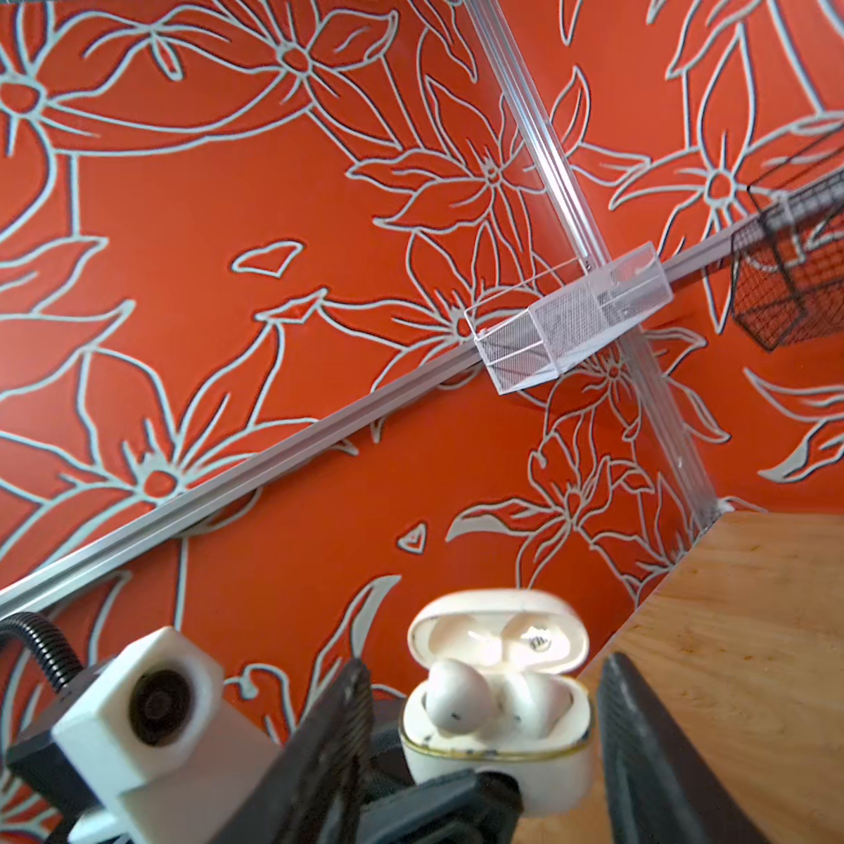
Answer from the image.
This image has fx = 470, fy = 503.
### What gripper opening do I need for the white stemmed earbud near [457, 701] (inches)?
0.7 inches

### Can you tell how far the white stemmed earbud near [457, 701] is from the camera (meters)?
0.118 meters

